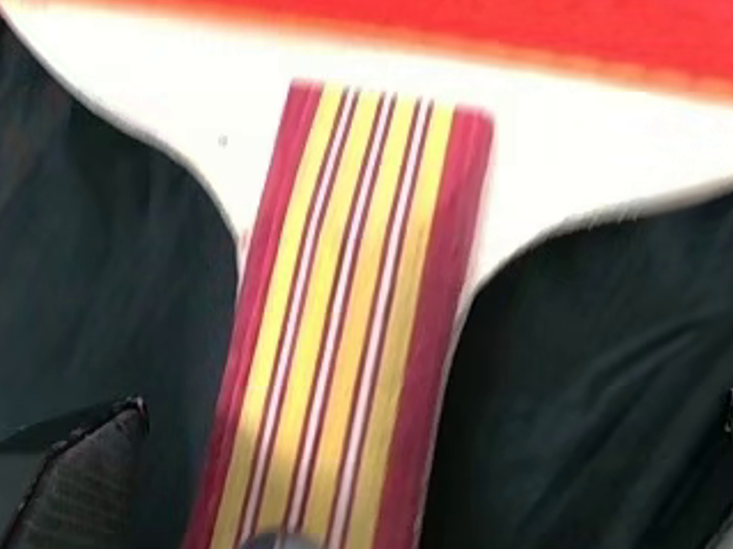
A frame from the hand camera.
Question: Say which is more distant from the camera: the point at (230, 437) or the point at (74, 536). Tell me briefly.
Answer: The point at (230, 437), by depth.

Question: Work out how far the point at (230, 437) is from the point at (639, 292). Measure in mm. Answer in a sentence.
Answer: They're about 55 millimeters apart.

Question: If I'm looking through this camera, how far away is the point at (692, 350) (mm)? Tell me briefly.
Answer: About 112 millimeters from the camera.

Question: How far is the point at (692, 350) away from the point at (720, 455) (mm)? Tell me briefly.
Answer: Straight line: 13 millimeters.

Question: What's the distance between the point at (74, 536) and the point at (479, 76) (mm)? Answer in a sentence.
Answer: They're about 75 millimeters apart.

